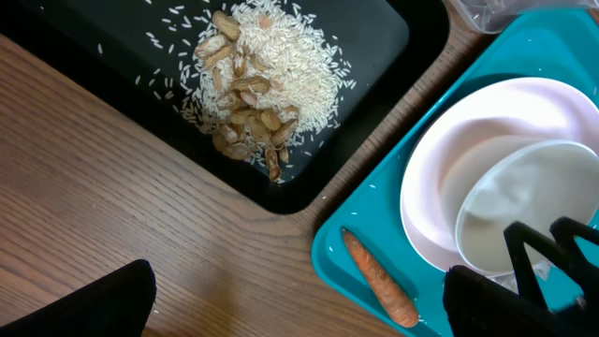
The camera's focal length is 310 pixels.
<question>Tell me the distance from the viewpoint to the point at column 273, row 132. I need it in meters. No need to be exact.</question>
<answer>0.23 m.</answer>
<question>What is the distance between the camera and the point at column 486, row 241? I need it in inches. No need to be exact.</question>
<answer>It's about 11 in away.</answer>
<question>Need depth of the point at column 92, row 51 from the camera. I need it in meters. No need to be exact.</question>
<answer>Somewhere near 0.22 m.</answer>
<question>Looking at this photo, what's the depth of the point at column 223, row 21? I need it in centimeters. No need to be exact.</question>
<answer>It's roughly 21 cm from the lens.</answer>
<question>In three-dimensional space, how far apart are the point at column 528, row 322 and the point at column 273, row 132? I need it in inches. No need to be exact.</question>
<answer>8 in or so.</answer>
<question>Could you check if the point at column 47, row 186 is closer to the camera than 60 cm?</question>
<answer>yes</answer>
